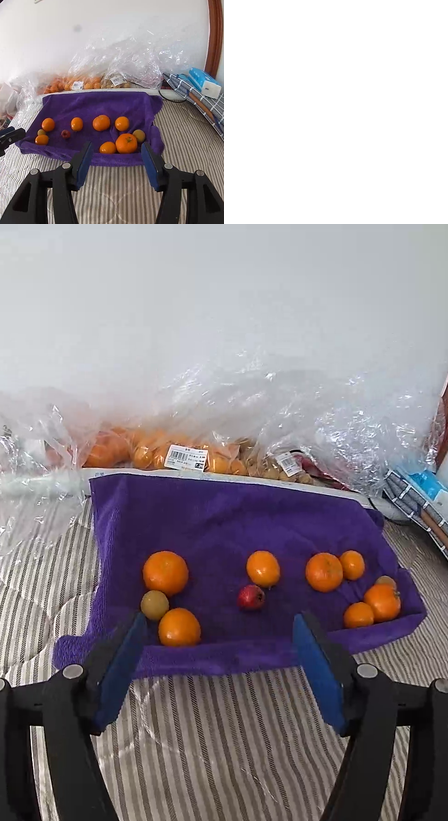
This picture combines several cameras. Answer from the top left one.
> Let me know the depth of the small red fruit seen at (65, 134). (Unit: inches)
approximately 10 inches
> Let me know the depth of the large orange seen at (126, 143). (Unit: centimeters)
approximately 20 centimeters
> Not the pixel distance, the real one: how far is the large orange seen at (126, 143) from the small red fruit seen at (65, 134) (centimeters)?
approximately 16 centimeters
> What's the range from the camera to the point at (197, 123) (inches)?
approximately 10 inches
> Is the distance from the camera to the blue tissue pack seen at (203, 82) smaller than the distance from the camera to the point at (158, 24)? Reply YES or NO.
YES
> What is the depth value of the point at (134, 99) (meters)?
approximately 0.33 meters
